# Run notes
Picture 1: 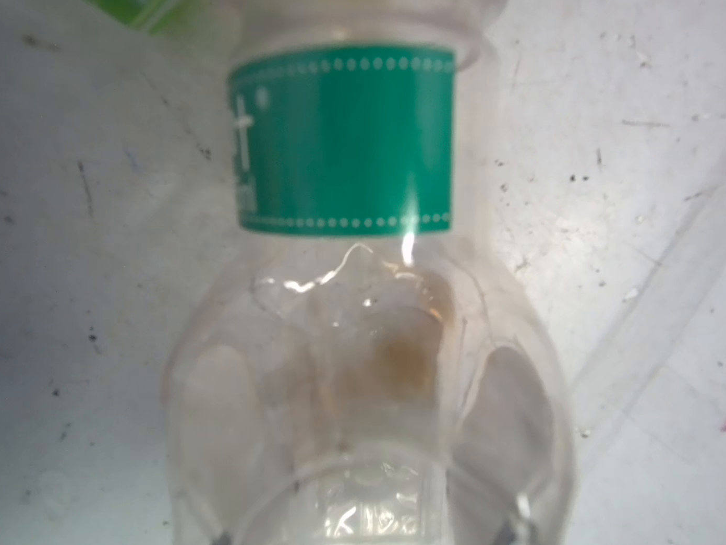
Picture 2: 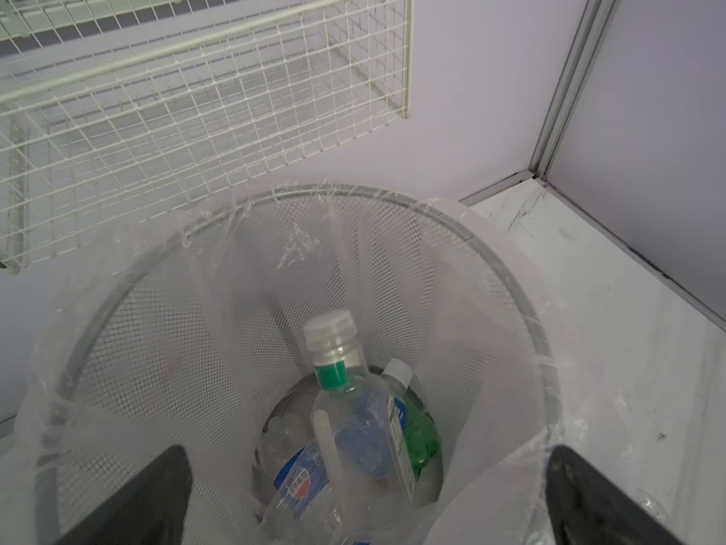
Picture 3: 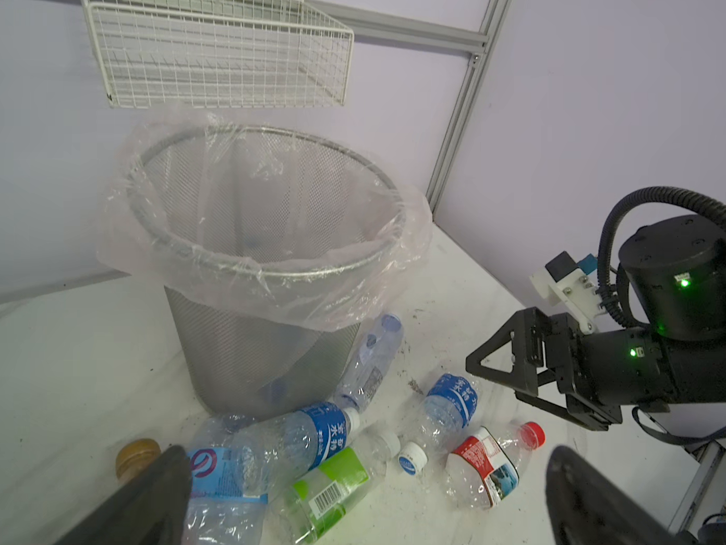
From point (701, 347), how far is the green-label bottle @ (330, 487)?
Roughly 338 mm.

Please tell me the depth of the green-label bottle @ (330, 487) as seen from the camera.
Maybe 371 mm.

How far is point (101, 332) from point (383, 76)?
Close to 622 mm.

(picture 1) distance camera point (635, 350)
102 mm or so.

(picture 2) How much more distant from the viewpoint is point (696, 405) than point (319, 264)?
I'd say 127 mm.

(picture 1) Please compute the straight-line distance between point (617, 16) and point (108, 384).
About 163 mm apart.

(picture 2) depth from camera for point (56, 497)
Estimated at 165 mm.

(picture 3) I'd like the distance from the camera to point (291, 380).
It's about 400 mm away.

